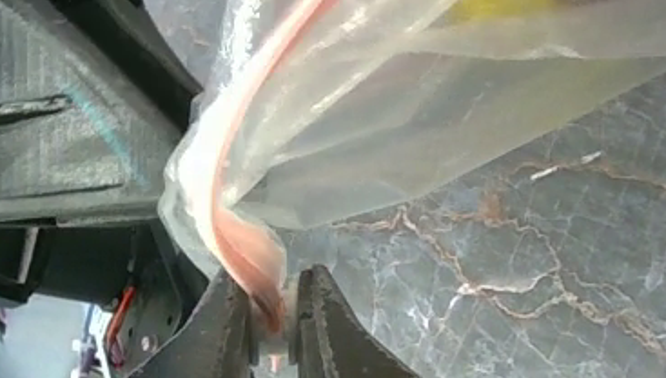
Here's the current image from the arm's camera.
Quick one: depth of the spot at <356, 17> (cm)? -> 13.2 cm.
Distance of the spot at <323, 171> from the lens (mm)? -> 146 mm.
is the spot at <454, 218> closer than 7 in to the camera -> Nope.
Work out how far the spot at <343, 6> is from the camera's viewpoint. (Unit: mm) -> 132 mm.
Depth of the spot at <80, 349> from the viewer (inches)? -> 21.7 in.
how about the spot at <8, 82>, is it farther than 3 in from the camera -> Yep.
